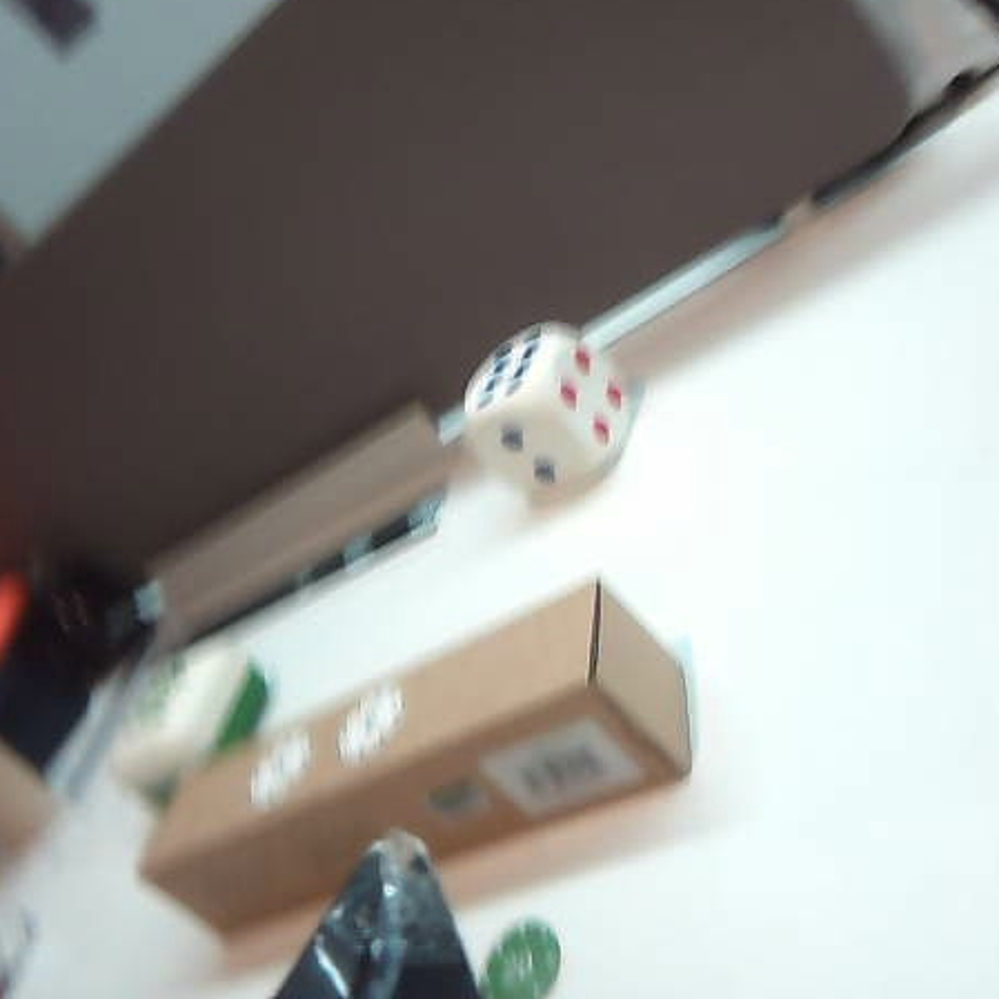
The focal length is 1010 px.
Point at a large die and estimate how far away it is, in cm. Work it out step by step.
Pixel: (550, 408)
Edges: (500, 477), (598, 347)
Span in the image = √((598 - 500)² + (477 - 347)²) = 163 px
True span ≈ 10.7 cm
Distance = focal length · true span / span in the image = 1010 · 10.7 / 163 = 66.3 cm
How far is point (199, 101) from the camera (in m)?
0.715
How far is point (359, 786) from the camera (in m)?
0.454
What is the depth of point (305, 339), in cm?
83.2
